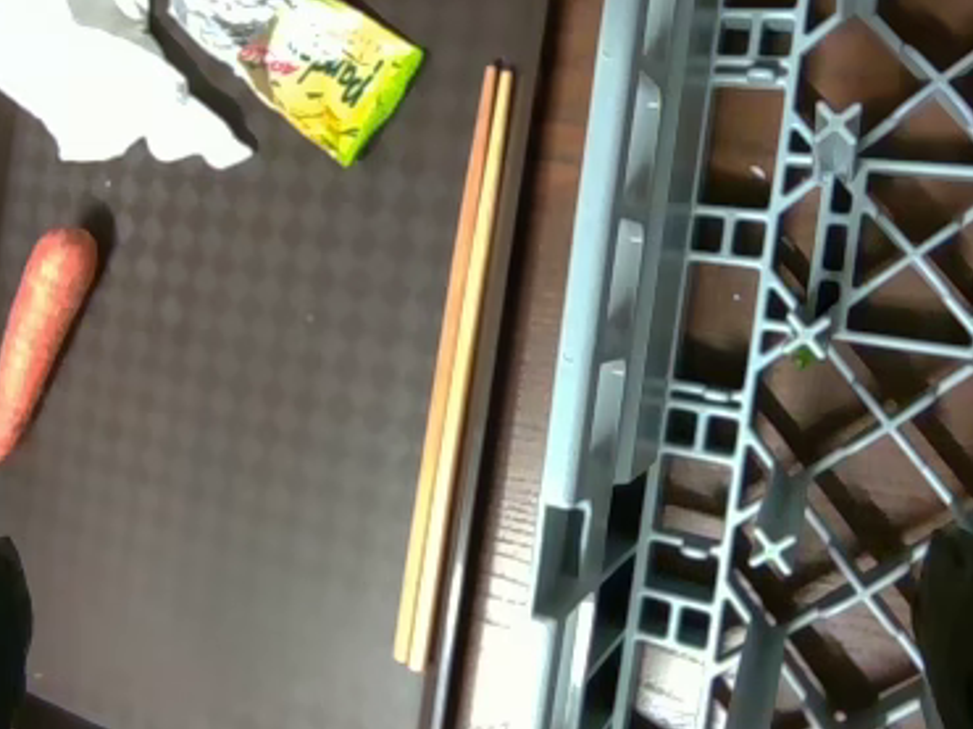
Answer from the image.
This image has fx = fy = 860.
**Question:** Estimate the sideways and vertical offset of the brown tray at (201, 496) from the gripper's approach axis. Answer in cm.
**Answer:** Left 12.9cm, then down 17.4cm.

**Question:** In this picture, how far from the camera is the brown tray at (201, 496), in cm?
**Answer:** About 38.7cm.

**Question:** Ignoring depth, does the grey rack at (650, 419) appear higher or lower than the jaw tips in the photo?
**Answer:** Higher.

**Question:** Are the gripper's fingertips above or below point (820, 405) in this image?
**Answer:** Below.

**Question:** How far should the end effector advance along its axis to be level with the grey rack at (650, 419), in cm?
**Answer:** About 16.9cm.

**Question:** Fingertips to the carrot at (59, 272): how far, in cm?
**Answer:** About 35.5cm.

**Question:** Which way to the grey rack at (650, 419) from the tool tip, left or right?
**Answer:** Right.

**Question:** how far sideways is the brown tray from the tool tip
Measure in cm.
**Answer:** Left 12.9cm.

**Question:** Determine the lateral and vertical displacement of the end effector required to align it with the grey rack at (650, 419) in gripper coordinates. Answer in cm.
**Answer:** Right 5.5cm, then down 8.5cm.

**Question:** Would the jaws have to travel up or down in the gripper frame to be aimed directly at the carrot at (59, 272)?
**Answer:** Down.

